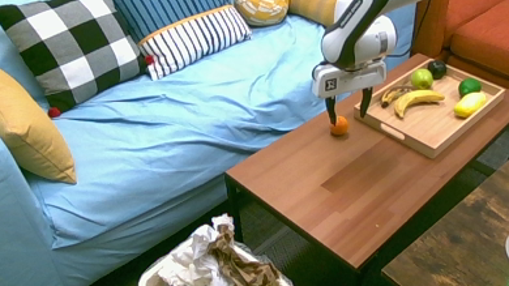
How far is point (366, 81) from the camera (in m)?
1.345
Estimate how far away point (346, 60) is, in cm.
112.3
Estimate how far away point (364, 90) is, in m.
1.367
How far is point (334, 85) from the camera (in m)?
1.306
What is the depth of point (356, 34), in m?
1.071
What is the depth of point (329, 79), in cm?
129.3
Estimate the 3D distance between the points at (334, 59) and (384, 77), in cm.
26.7
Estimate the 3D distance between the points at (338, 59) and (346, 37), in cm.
5.7
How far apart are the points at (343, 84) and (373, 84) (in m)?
0.091
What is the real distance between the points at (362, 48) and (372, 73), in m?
0.217
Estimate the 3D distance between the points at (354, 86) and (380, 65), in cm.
8.6
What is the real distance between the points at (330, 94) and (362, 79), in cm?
9.3
